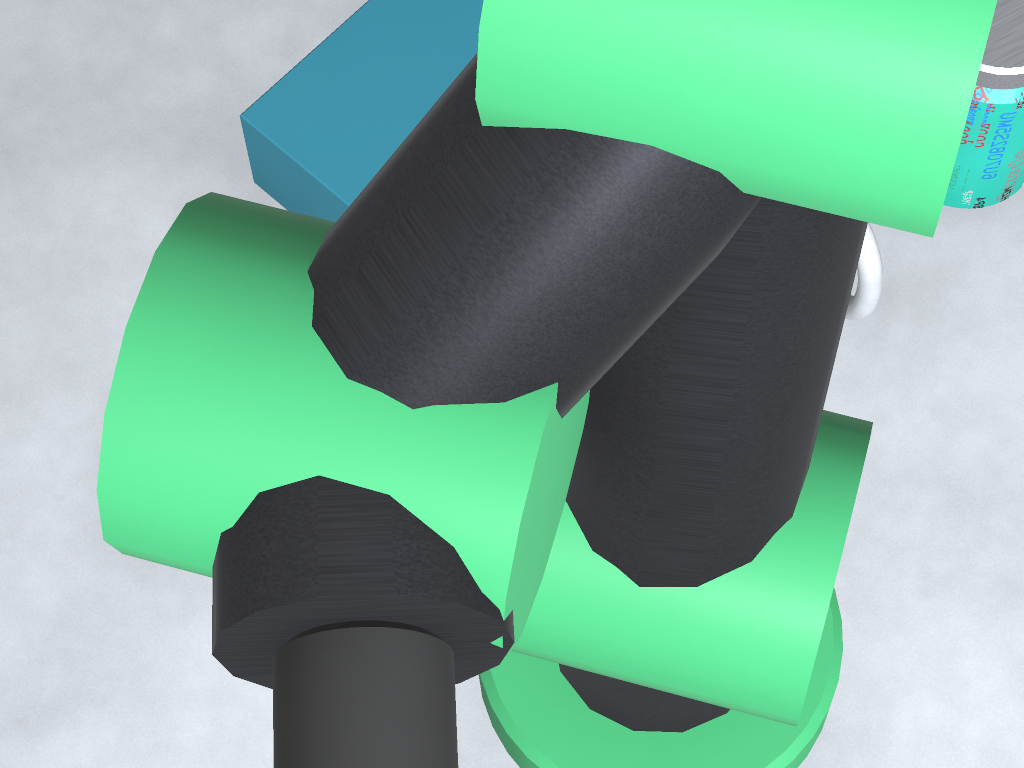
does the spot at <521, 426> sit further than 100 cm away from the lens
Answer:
No
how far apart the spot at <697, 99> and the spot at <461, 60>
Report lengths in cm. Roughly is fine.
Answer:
Around 47 cm.
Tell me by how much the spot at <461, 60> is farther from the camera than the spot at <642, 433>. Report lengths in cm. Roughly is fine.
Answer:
30 cm more distance.
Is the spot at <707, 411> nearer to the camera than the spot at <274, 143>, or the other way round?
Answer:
Should be the spot at <707, 411>.
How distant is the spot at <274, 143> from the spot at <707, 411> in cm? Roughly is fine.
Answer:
Close to 36 cm.
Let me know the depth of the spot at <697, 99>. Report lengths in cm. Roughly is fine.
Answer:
Looks like 61 cm.
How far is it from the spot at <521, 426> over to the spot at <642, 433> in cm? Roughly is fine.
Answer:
Around 10 cm.
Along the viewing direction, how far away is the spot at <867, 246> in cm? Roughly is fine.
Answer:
99 cm from the camera.
